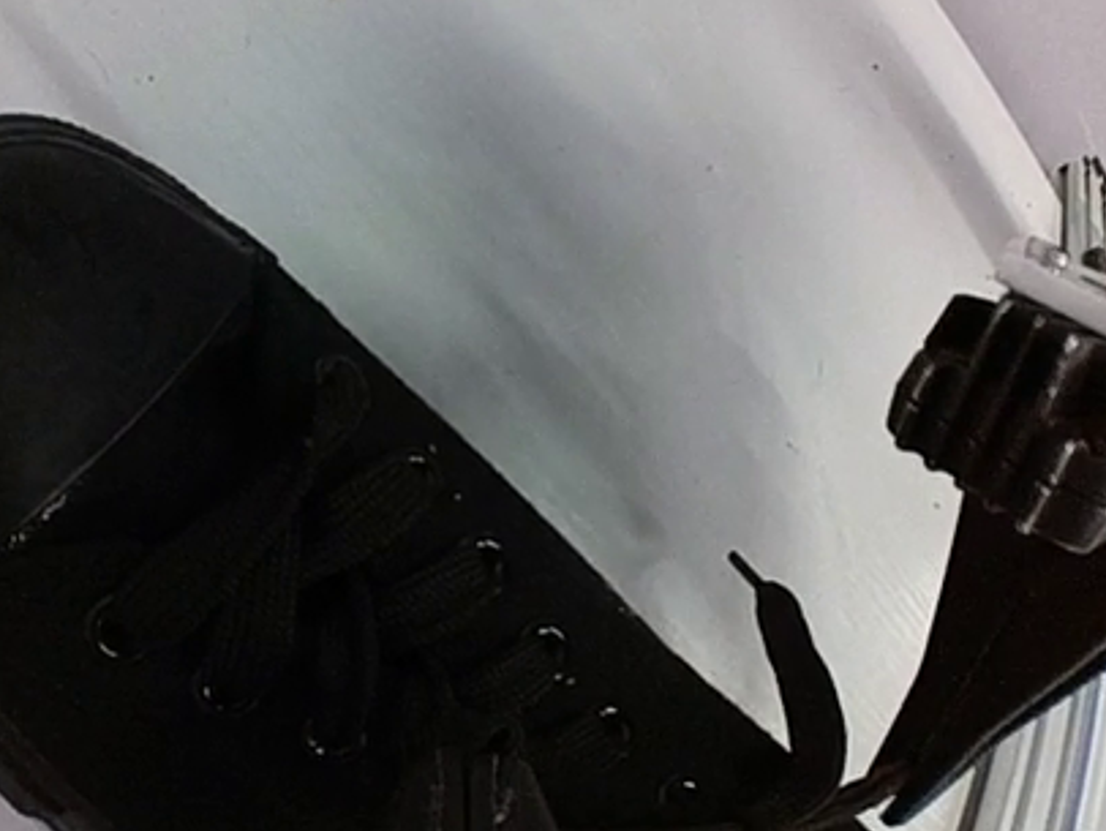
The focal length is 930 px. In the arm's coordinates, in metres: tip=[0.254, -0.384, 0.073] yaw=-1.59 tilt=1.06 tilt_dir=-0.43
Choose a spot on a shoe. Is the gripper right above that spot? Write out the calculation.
Shoe: at (205, 587)
Going straight down, the gripper lands at: (355, 780)
Error right in the picture ≈ -0.024 m
Error up in the picture ≈ 0.024 m
Picture right, in the arm's axes = (cos(yaw), sin(yaw)) = (cos(-1.59), sin(-1.59)) = (-0.019, -1.000)
Picture up, in the arm's axes = (-sin(yaw), cos(yaw)) = (1.000, -0.019)
Move = error right × picture right + error up × picture up = -0.024 × (-0.019, -1.000) + 0.024 × (1.000, -0.019) = (0.024, 0.024) m
Target = tip + move = (0.254, -0.384) + (0.024, 0.024) = (0.278, -0.360) m
Length of the move = √(0.024² + 0.024²) = 0.034 m
Lined up (within 0.02 m)? 0.034 ≥ 0.02, so no
